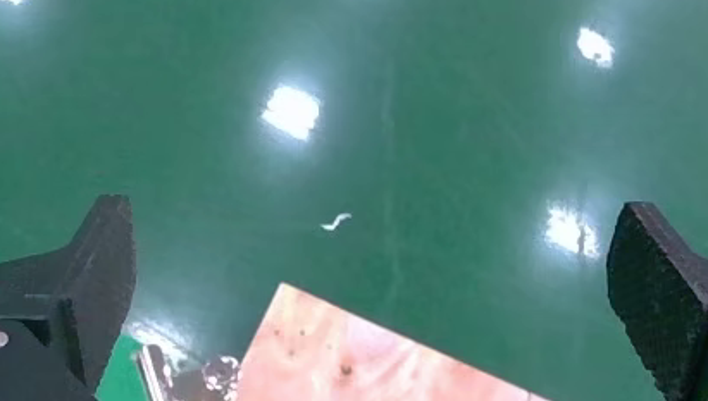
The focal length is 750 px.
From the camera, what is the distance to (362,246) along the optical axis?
655 mm

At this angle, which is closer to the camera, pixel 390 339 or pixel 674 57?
pixel 390 339

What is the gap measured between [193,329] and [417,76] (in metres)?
0.36

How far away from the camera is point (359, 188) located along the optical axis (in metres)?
0.69

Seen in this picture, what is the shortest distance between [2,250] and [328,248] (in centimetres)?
26.1

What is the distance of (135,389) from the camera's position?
543mm

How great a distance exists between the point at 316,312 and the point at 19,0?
1.416ft

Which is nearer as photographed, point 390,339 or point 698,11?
point 390,339

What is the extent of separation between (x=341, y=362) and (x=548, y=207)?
0.27 m

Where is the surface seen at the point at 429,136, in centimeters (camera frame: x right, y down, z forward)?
(7.4, -6.3, 74.4)

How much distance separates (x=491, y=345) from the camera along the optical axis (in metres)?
0.63

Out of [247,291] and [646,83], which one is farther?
[646,83]

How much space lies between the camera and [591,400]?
0.62 m

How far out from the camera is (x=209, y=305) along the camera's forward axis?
0.59m

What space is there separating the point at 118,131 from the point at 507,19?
0.47 meters

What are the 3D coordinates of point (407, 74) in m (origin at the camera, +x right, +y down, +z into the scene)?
(0.055, -0.132, 0.786)

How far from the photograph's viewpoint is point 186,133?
68.0 cm

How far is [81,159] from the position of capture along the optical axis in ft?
2.10

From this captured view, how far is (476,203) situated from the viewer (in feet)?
2.33

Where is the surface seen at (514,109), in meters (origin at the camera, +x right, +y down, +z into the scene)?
(0.167, -0.096, 0.792)

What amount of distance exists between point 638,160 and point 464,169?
0.20 m
